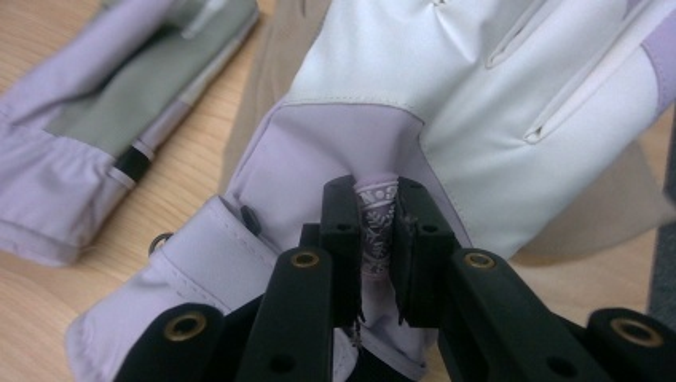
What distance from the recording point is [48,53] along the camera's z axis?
0.27 meters

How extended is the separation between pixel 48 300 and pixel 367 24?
213 mm

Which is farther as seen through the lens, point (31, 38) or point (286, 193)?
point (31, 38)

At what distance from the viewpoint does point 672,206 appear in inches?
7.20

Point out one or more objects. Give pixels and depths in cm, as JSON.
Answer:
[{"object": "white glove", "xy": [479, 102], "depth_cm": 10.7}]

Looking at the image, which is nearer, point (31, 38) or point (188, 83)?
point (188, 83)

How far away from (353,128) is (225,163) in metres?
0.14

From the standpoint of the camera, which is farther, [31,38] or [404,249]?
[31,38]

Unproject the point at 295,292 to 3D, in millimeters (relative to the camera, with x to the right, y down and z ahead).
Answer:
(-7, 18, 62)

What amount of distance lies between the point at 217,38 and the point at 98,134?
0.10m

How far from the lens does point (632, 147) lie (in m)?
0.20

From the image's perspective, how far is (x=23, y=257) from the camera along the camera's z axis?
0.606 ft

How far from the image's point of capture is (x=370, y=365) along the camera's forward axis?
3.67 inches

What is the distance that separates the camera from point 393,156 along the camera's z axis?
0.344ft

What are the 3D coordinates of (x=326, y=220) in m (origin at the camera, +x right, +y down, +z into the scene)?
(-0.003, 0.007, 0.082)

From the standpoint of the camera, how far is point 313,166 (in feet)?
0.37

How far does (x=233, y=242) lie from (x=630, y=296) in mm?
187

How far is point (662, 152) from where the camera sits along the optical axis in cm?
19.7
